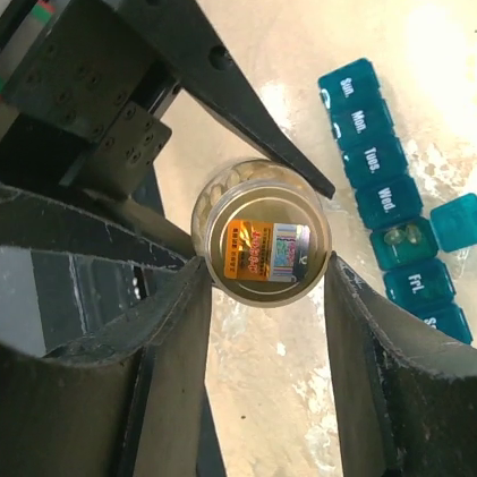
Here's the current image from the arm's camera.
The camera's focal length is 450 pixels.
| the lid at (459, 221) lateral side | Right. |
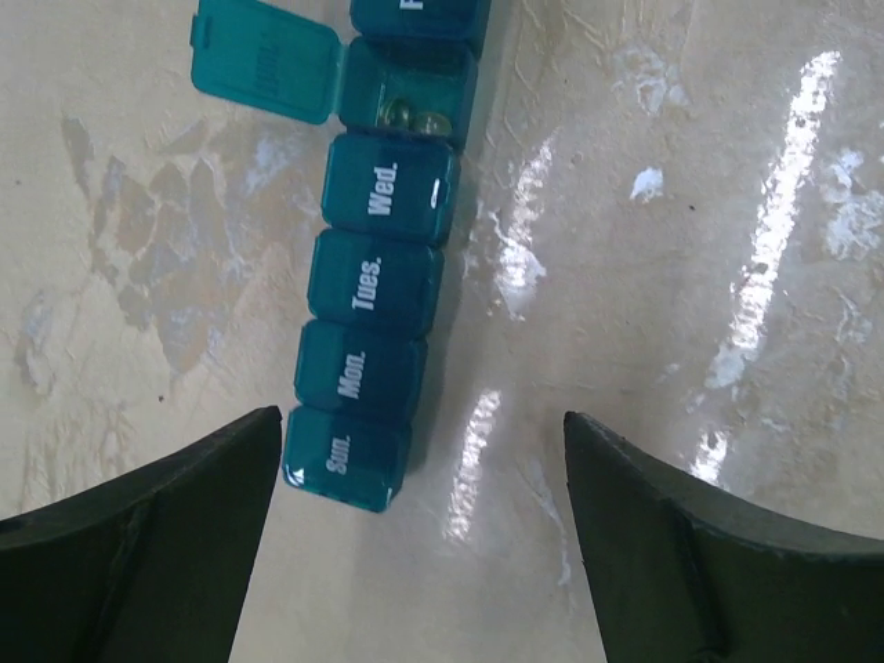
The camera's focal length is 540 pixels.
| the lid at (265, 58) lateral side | Left. |
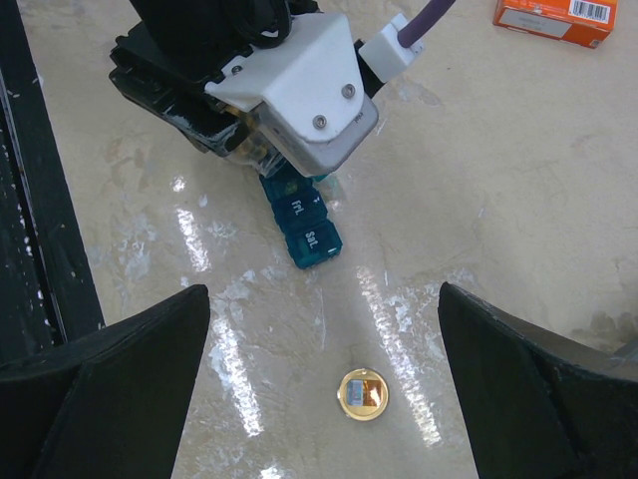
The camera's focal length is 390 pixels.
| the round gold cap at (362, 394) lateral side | Right. |
